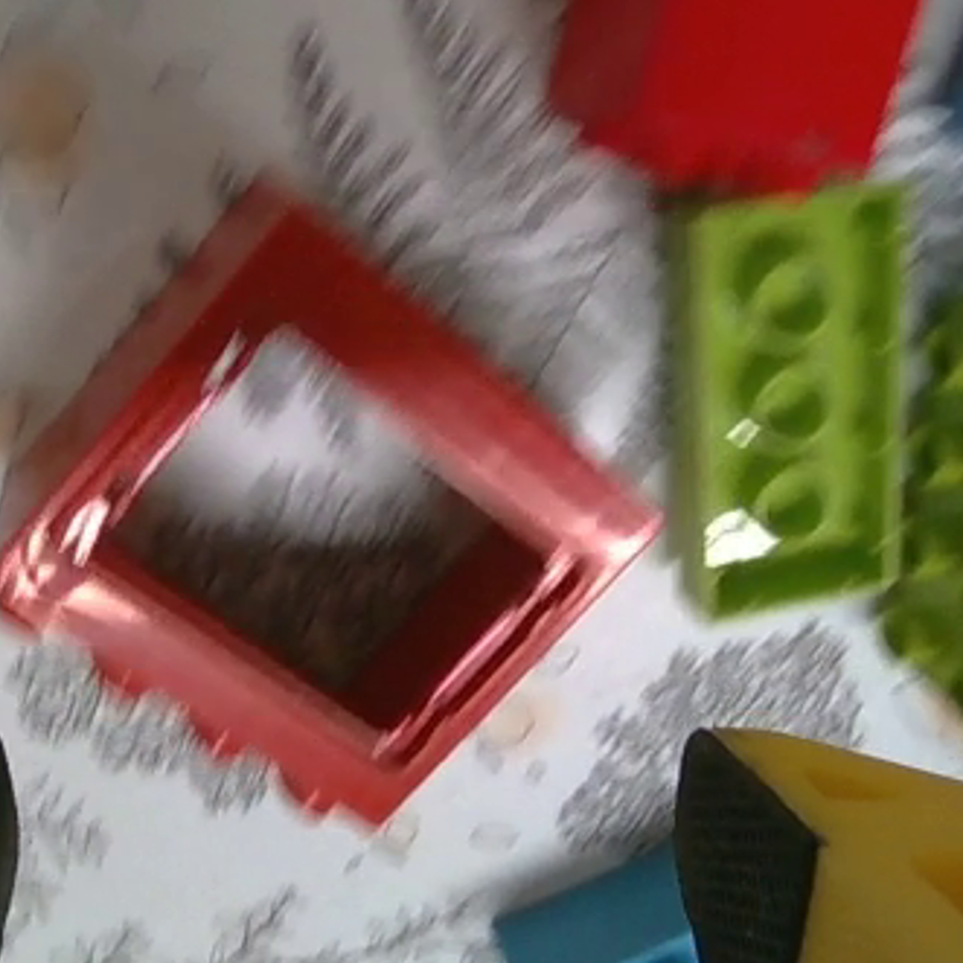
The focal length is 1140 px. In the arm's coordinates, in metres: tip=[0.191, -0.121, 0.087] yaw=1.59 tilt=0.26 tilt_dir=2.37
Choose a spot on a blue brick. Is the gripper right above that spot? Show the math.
Blue brick: pixel (603, 961)
Where the gripper would land: (246, 465)
Gap right in the picture ~ 0.054 m
Gap up in the picture ~ -0.085 m
Picture right, in the arm's axes = (cos(yaw), sin(yaw)) = (cos(1.59), sin(1.59)) = (-0.019, 1.000)
Picture up, in the arm's axes = (-sin(yaw), cos(yaw)) = (-1.000, -0.019)
Move = gap right * picture right + gap up * picture up = 0.054 * (-0.019, 1.000) + (-0.085) * (-1.000, -0.019) = (0.084, 0.056) m
Goal = tip + move = (0.191, -0.121) + (0.084, 0.056) = (0.275, -0.065) m
Length of the move = sqrt(0.084**2 + 0.056**2) = 0.101 m
Lined up (within 0.02 m)? 0.101 >= 0.02, so no
